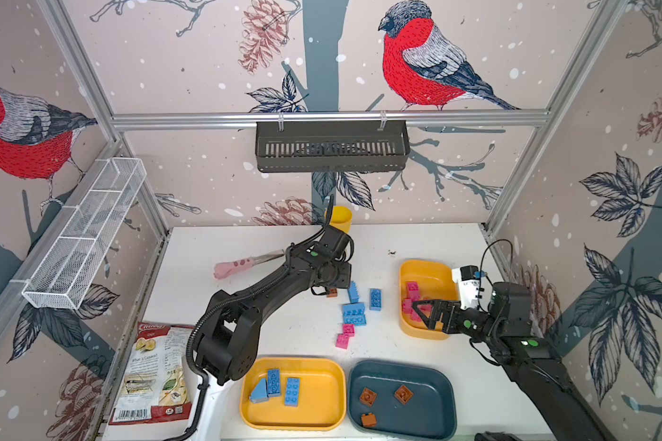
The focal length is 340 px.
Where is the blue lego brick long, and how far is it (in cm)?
(274, 388), 85.2 cm
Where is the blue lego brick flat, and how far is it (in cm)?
(292, 387), 86.1 cm
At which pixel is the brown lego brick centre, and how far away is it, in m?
(403, 393), 0.845 m
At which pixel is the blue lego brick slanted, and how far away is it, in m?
(259, 393), 0.838 m
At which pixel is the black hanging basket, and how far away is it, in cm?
(303, 149), 109.4 cm
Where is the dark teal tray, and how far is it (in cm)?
(430, 413), 81.9 cm
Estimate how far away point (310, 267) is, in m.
0.682
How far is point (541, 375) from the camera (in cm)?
52.8
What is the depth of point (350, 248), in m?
0.802
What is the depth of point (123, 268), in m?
1.045
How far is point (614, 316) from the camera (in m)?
0.758
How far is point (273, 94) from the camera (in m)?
0.949
